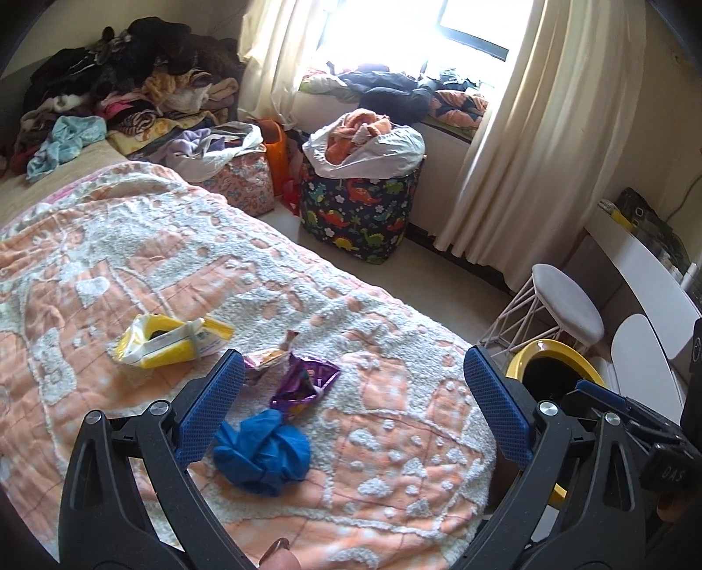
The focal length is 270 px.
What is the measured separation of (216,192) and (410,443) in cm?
122.1

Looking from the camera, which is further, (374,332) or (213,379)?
(374,332)

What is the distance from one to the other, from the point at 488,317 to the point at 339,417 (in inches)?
47.63

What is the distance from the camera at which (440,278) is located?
132.0cm

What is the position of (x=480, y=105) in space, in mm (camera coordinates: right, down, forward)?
(640, -858, 1012)

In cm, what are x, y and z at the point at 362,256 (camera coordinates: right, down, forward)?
(5.5, -10.4, 123.8)

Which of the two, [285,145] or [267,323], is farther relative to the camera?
[285,145]

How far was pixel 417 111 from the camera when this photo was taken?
1111mm

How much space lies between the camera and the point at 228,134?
1.090m

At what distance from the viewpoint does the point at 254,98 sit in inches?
49.71

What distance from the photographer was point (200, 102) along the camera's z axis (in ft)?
3.528

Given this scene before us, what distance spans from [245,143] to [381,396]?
1.259 m

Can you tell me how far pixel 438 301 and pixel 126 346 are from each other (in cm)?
118.6

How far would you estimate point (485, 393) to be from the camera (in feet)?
0.277

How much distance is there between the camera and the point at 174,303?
234 millimetres

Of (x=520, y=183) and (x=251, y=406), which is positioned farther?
(x=520, y=183)

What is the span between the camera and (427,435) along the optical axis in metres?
0.212
